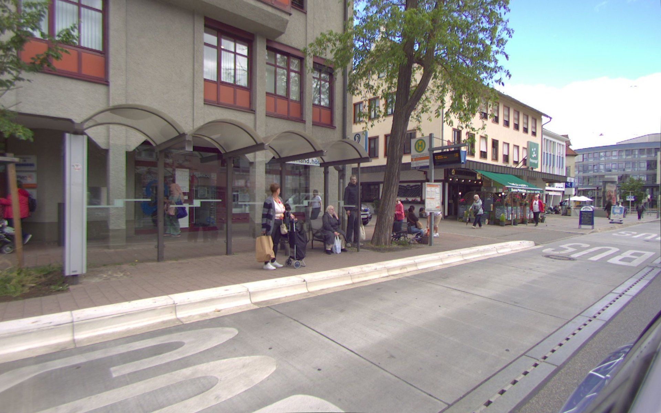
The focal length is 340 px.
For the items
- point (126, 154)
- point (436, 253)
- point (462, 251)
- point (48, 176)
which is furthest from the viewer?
point (126, 154)

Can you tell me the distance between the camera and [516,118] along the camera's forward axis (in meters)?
30.2

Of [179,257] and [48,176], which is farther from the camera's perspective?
[48,176]

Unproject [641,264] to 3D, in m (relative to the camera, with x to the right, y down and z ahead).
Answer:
(7.96, 1.50, 8.63)

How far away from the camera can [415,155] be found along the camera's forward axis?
11.3 m

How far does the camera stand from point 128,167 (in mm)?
10601

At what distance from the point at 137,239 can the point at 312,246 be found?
16.8 ft

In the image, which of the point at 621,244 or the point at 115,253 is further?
the point at 621,244

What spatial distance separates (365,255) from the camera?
8.08 meters

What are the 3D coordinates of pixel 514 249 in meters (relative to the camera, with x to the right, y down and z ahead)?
(5.77, 1.37, 10.46)

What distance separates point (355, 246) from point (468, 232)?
7662 mm

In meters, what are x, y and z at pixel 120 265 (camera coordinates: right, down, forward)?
(-3.90, 1.16, 6.48)

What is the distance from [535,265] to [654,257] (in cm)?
489

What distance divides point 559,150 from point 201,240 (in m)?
50.7

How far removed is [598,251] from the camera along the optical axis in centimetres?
1048

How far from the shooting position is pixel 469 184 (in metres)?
26.0

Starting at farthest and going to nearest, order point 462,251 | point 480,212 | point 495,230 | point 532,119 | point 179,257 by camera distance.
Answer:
point 532,119 > point 480,212 > point 495,230 > point 462,251 > point 179,257

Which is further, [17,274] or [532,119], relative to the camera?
[532,119]

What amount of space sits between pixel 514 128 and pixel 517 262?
2579cm

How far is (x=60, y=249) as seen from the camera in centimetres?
802

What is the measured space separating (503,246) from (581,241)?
5.02m

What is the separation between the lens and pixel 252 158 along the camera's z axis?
1094cm

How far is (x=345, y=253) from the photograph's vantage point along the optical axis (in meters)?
8.47
